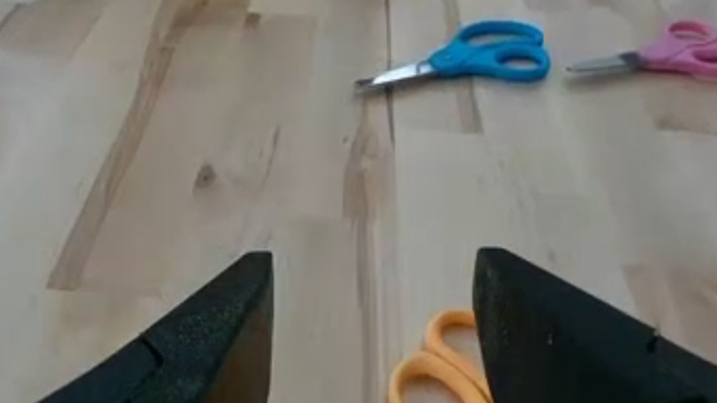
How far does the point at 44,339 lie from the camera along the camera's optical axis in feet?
0.766

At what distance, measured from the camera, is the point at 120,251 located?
26.6 cm

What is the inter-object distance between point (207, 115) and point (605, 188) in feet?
0.625

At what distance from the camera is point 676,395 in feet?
0.212

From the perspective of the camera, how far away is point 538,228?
0.291 metres

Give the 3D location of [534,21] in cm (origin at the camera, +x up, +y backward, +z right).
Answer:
(11.3, -42.4, 10.9)

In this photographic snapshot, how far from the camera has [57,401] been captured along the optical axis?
0.201 feet

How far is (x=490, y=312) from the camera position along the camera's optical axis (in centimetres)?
10.0

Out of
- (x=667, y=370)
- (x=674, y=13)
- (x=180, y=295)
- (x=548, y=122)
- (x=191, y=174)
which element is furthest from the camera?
(x=674, y=13)

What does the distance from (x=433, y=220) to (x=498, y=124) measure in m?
0.080

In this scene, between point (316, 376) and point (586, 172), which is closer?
point (316, 376)

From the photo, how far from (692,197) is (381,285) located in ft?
0.501

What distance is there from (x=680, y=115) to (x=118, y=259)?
287 mm

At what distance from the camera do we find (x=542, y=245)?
0.930 ft

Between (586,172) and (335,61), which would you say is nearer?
(586,172)

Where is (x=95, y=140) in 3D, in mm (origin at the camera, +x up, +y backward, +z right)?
(29, -314, -126)

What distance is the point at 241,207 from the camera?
28.8 centimetres

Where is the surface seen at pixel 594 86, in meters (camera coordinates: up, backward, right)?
(0.063, -0.375, 0.128)

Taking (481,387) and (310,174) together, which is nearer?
(481,387)

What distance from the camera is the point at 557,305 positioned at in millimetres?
86

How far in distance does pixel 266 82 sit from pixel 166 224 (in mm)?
113

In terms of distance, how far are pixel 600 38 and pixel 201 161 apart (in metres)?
0.257

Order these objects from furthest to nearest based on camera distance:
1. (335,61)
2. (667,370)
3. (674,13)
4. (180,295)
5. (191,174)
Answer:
1. (674,13)
2. (335,61)
3. (191,174)
4. (180,295)
5. (667,370)
